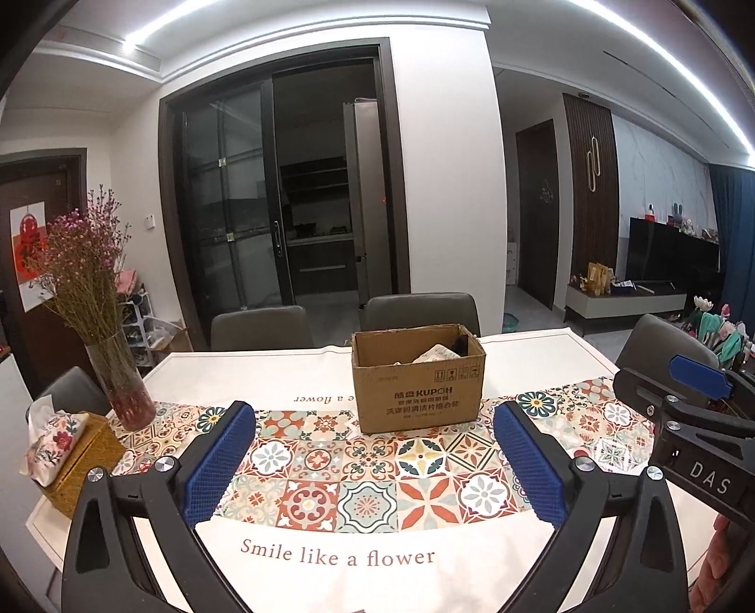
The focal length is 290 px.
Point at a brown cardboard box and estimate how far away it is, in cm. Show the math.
Pixel: (405, 396)
Edge pixels: (354, 384), (483, 372)
Size in the image = √((483 - 354)² + (384 - 372)²) = 130 px
True size ≈ 22.5 cm
Depth = focal length × true size / size in the image = 290 × 22.5 / 130 = 50.2 cm
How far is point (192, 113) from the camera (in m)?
1.283
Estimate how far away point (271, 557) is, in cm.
28.4
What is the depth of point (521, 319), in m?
2.651
